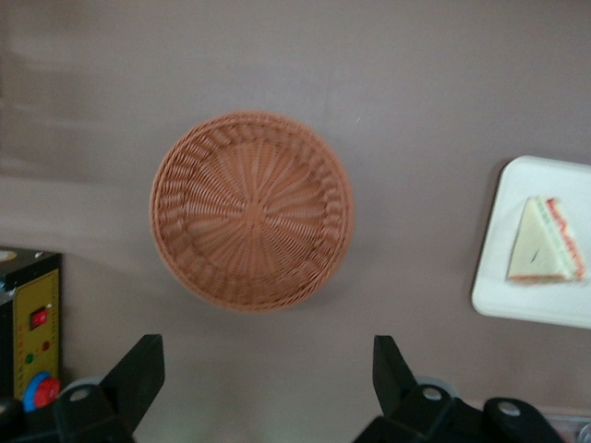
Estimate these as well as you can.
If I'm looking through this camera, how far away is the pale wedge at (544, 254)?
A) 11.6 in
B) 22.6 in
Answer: B)
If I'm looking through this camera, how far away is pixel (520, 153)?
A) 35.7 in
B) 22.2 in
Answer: B)
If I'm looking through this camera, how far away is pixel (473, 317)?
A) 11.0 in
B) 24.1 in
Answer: B)
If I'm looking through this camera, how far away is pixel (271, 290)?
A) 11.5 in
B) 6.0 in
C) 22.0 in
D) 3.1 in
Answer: C)
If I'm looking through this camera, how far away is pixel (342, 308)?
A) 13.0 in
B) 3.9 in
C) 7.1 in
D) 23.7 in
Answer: D)
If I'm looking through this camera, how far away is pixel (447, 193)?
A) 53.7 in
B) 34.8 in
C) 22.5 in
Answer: C)
